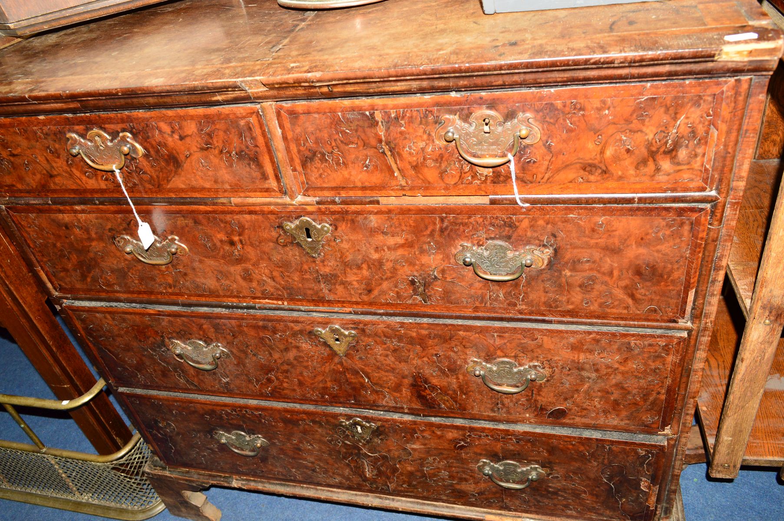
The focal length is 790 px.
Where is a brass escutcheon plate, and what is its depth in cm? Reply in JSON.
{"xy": [307, 234], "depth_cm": 96.6}
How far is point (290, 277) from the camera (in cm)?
101.1
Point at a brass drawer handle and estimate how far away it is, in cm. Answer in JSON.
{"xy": [489, 136], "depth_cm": 83.5}
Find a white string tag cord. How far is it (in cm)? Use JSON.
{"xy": [142, 224], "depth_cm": 100.5}
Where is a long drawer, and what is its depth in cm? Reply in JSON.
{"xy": [385, 257], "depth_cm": 95.9}
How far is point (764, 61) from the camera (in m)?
0.748
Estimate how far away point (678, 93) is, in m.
0.778
